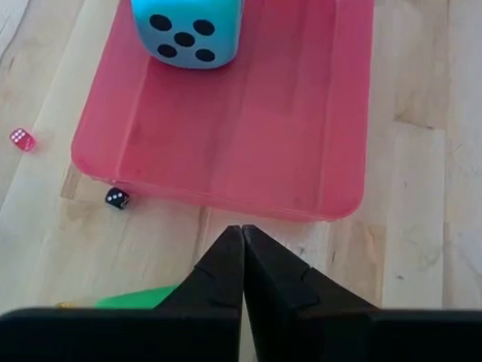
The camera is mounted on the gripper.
- you're the gripper. is the teal die seen at (186,19) less than 30cm from your fingertips? Write 1 for yes and 0 for no.
- 1
